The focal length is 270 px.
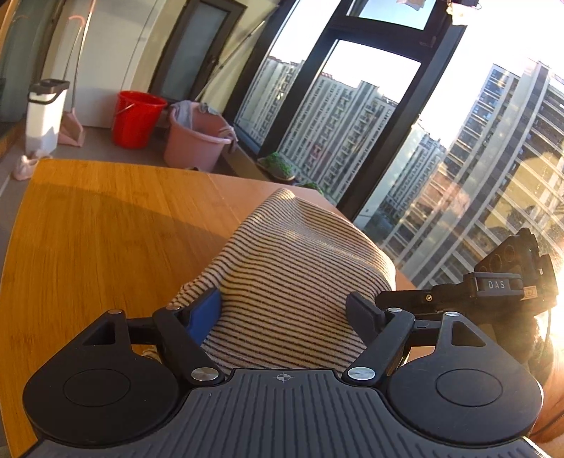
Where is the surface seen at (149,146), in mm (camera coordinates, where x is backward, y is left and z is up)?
(-1624, 920, 576)

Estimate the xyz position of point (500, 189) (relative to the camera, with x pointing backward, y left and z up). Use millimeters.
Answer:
(-732, -816, 154)

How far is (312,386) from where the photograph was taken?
56mm

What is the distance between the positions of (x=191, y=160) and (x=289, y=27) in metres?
1.299

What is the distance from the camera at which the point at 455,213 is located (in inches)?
34.63

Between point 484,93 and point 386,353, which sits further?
point 484,93

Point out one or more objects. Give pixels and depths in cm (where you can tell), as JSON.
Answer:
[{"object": "wooden table", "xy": [104, 229], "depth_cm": 21.3}, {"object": "white bin", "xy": [44, 116]}, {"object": "red bucket", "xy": [136, 119], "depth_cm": 137.2}, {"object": "pink tub", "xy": [197, 141], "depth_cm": 143.2}]

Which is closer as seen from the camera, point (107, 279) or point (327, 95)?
point (107, 279)

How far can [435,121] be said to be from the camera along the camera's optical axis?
0.899 m

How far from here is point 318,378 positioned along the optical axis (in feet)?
0.195

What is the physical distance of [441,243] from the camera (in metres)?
0.927

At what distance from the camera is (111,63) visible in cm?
125.7

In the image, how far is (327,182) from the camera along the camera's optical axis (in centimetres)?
131.9

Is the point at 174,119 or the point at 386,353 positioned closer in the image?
the point at 386,353

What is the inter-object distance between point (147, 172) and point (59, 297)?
0.776 ft

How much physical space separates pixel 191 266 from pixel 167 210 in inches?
3.51

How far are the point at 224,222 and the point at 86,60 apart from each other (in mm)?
1853

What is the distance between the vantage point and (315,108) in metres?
1.393
